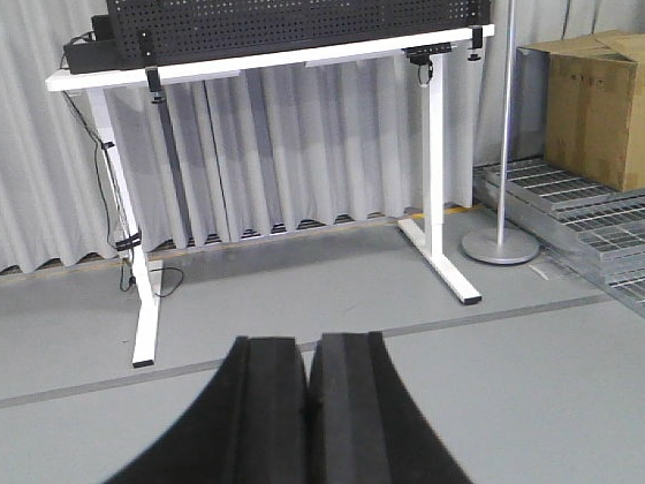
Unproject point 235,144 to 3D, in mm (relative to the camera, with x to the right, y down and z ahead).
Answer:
(-342, -384, 2222)

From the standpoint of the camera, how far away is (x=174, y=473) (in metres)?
0.08

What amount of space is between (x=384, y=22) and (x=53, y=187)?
4.657 feet

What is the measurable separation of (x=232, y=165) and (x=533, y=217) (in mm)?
1174

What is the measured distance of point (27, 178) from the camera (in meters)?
2.17

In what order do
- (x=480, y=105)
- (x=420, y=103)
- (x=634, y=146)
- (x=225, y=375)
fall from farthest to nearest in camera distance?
(x=480, y=105)
(x=420, y=103)
(x=634, y=146)
(x=225, y=375)

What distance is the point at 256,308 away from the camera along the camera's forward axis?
1.92 m

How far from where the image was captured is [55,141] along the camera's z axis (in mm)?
2131

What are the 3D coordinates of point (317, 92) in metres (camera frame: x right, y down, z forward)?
(-0.020, -0.578, 2.187)

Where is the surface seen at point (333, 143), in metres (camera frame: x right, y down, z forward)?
(0.045, -0.406, 2.335)

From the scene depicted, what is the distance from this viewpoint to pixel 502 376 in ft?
4.98

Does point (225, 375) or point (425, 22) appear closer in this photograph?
point (225, 375)

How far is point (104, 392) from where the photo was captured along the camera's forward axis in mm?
1577

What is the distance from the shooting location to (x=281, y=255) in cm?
226.7

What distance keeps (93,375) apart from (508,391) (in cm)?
114.8

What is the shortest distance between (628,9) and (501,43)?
580 mm

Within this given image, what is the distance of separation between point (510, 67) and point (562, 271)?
0.71 meters

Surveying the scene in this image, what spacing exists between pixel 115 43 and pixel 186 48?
6.72 inches

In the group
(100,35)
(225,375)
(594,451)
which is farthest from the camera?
(100,35)

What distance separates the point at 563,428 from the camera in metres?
1.34

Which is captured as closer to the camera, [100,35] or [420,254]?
[100,35]

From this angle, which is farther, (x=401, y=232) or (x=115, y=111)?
(x=401, y=232)

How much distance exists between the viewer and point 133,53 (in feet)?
4.58
